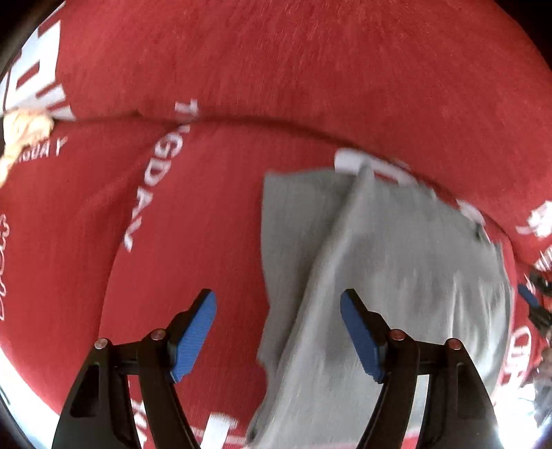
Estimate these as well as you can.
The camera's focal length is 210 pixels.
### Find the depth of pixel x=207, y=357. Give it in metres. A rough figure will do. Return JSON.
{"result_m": 0.14}

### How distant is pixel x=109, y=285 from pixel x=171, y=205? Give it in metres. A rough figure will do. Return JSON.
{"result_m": 0.10}

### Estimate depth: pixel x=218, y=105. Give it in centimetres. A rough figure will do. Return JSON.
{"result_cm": 18}

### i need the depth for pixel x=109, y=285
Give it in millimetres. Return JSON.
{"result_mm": 155}

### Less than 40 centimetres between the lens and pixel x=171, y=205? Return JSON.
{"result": true}

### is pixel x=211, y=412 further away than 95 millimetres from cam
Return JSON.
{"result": true}

